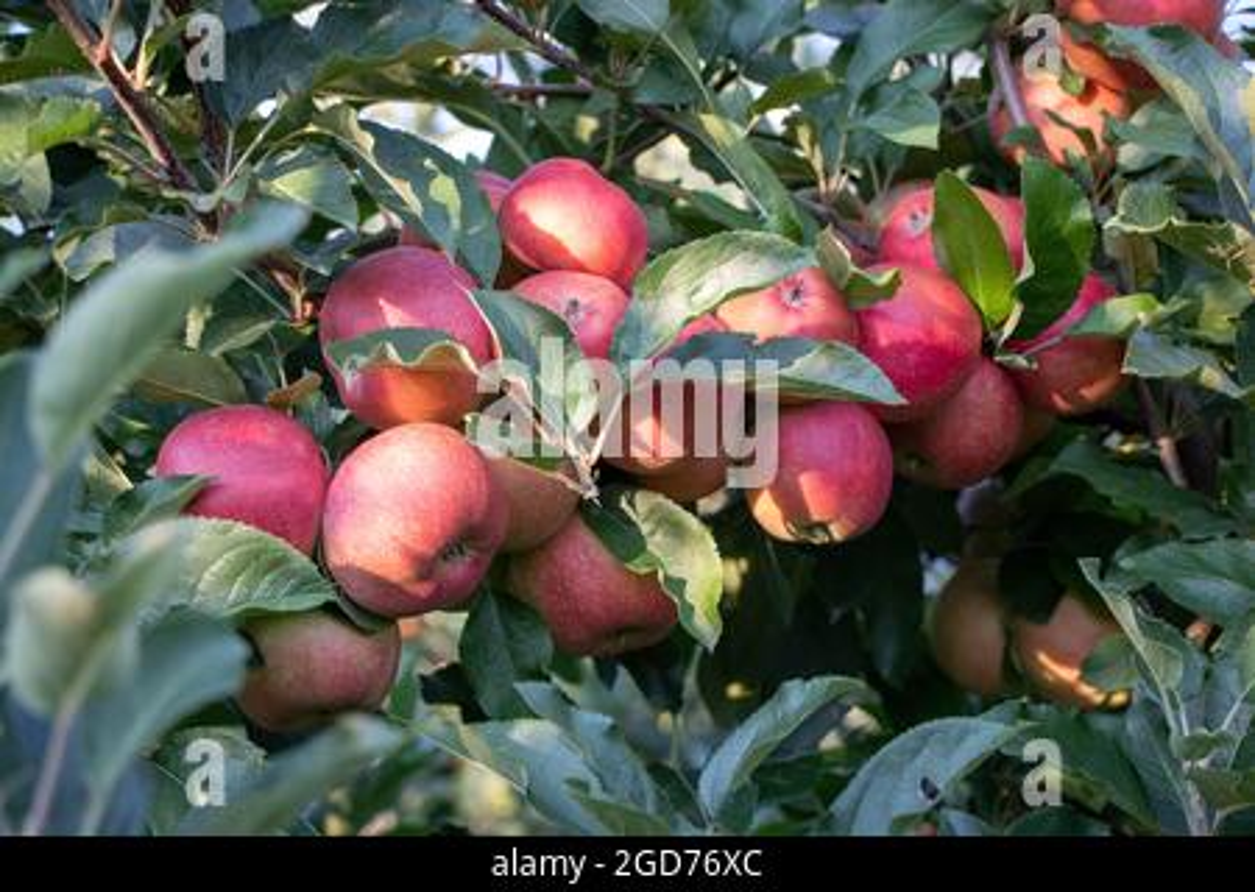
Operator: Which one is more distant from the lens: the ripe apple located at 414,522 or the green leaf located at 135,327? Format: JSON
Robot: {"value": "ripe apple"}
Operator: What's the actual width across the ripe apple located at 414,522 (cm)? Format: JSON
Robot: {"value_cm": 7.5}
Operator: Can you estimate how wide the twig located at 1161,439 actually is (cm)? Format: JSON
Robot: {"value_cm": 0.8}
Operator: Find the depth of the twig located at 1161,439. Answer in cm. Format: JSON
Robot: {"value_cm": 140.7}
